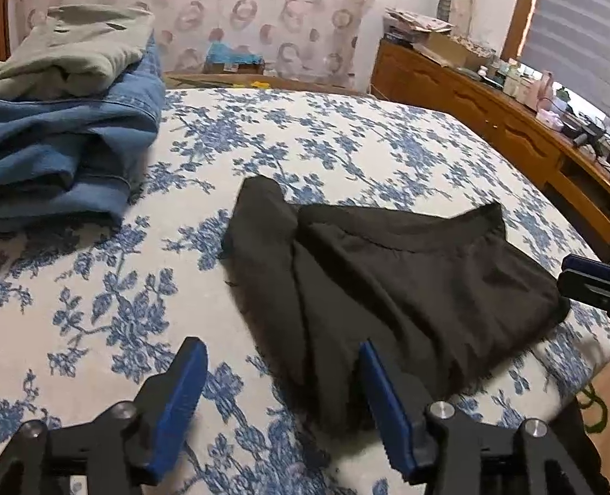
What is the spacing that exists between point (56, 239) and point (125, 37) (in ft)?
0.702

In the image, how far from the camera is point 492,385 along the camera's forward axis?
0.549 feet

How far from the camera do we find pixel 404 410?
7.7 cm

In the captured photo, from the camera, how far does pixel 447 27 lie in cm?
166.2

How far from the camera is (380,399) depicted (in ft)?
0.300

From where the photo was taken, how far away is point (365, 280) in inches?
6.13

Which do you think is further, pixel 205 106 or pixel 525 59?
pixel 525 59

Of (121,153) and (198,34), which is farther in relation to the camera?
(198,34)

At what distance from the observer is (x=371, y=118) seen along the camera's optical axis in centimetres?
42.8

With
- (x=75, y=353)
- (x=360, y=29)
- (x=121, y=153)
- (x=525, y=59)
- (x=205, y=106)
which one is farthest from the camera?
(x=360, y=29)

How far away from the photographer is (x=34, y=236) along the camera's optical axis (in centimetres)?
17.2

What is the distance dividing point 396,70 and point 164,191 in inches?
85.18

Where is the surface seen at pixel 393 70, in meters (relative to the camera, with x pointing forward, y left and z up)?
(1.965, -0.606, 1.184)

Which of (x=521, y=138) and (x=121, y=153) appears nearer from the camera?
(x=121, y=153)

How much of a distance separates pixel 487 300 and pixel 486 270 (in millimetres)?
31

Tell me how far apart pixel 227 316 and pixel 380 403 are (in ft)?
0.327

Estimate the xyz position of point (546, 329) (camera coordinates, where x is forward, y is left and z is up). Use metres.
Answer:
(0.200, -0.185, -0.060)

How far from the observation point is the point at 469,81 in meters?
1.417

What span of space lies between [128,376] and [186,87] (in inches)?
50.73

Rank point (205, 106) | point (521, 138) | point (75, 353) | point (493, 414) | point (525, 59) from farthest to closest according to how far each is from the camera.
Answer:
point (525, 59) > point (521, 138) > point (205, 106) > point (493, 414) > point (75, 353)

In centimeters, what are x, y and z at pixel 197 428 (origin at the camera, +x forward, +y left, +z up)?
(12.2, 4.5, -7.7)

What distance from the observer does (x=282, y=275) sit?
16.5 cm

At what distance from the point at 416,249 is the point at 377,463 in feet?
0.419
